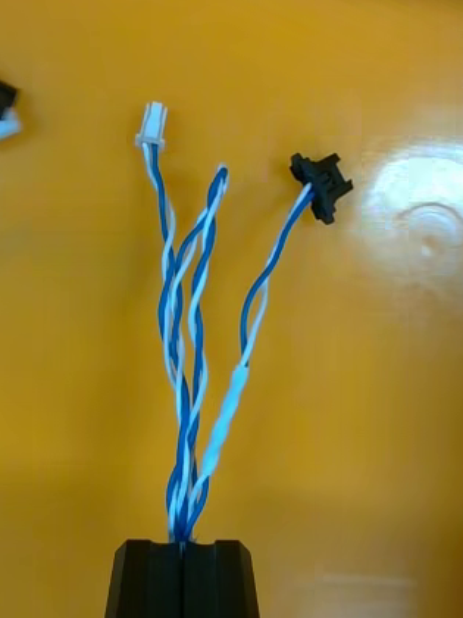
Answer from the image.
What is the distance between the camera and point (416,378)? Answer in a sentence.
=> Point (416,378) has a depth from the camera of 13.7 cm.
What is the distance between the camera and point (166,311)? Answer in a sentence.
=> Point (166,311) has a depth from the camera of 12.4 cm.
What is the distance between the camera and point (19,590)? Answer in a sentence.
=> Point (19,590) has a depth from the camera of 13.1 cm.
